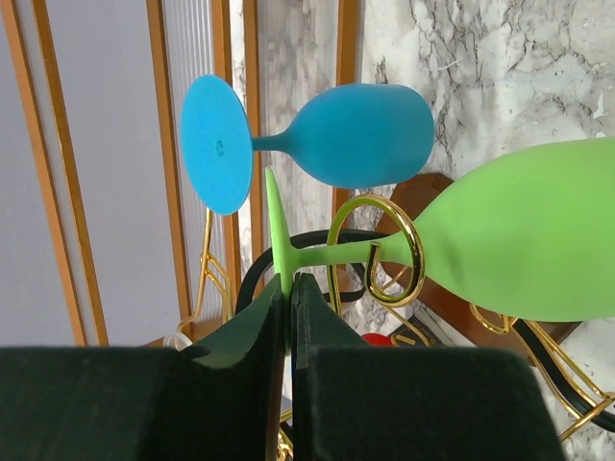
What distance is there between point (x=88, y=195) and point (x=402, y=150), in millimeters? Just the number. 410
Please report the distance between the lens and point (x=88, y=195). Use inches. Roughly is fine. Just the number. 19
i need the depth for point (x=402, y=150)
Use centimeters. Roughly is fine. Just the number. 27
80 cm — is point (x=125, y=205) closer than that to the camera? Yes.
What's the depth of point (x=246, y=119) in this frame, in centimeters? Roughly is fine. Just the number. 18
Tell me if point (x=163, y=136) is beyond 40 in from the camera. No.
